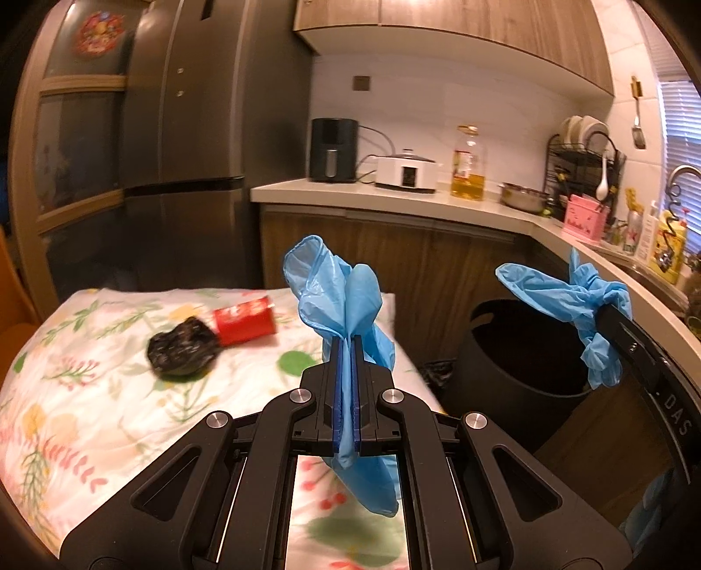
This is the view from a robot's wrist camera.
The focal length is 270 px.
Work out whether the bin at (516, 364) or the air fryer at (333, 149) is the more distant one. The air fryer is deeper.
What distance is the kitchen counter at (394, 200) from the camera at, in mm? It's roughly 816 mm from the lens.
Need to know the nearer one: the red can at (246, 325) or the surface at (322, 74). I'd say the red can at (246, 325).
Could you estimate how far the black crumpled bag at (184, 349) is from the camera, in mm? I'd estimate 279 mm.
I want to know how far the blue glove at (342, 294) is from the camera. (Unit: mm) 132 mm, roughly.
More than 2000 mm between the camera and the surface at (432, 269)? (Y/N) N
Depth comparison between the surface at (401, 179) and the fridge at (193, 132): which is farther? The surface at (401, 179) is further away.
